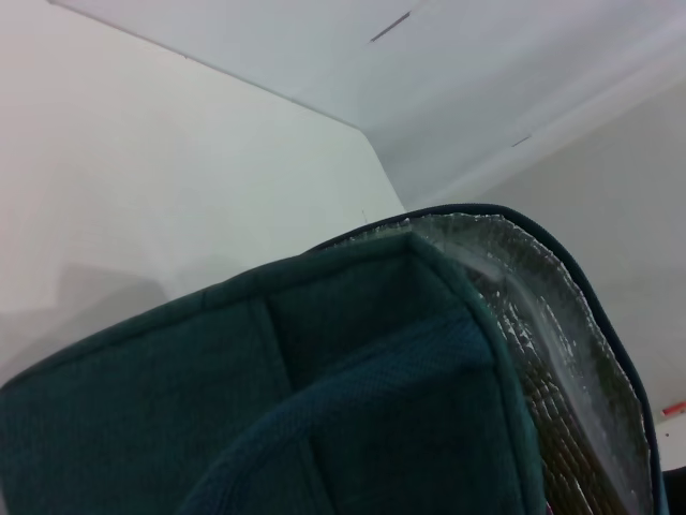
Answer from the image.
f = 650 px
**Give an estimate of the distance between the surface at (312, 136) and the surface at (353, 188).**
around 7.4 centimetres

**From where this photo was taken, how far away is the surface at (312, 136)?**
around 68.0 centimetres

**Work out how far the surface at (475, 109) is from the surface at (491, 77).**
around 9.9 centimetres

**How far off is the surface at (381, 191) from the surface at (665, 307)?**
around 94.0 centimetres

